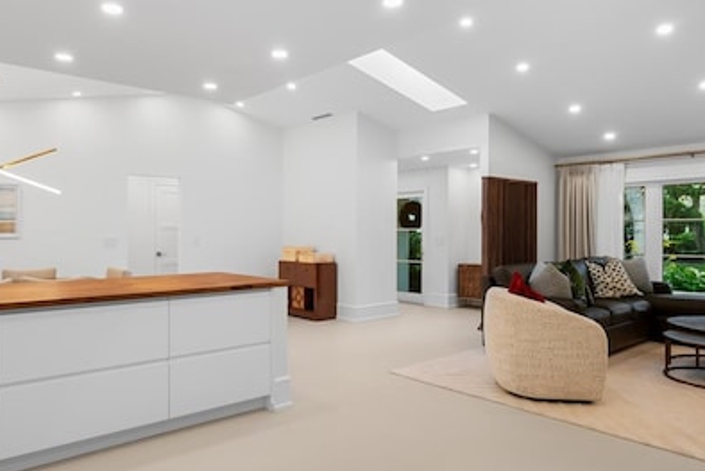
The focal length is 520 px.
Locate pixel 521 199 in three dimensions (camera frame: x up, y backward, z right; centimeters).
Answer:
(49, -739, 230)

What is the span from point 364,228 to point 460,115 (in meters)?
2.01

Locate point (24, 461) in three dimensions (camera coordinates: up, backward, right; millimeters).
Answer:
(-1176, -2565, -1716)

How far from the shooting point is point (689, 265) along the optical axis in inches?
302

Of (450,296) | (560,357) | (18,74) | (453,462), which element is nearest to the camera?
(453,462)

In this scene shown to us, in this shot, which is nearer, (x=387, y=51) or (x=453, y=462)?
(x=453, y=462)

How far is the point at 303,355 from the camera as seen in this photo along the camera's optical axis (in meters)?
5.23

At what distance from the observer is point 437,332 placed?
6641 mm

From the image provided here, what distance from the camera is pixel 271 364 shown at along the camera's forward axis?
141 inches

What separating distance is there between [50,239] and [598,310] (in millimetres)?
6336

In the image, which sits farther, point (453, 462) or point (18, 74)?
point (18, 74)

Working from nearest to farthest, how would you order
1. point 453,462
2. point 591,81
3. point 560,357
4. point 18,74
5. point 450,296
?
1. point 453,462
2. point 560,357
3. point 18,74
4. point 591,81
5. point 450,296

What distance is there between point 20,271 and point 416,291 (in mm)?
6272

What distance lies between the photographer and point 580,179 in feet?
26.5

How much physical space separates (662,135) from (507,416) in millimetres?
5222

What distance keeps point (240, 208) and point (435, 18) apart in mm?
4990

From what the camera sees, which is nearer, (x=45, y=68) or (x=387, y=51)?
(x=45, y=68)

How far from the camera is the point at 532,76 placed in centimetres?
599

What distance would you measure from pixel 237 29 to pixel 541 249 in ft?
19.7

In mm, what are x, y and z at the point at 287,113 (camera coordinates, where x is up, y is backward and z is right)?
(1811, -7690, -996)

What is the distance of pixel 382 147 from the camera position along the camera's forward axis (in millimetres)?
7678

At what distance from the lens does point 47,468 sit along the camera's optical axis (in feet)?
8.55

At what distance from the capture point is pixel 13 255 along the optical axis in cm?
605
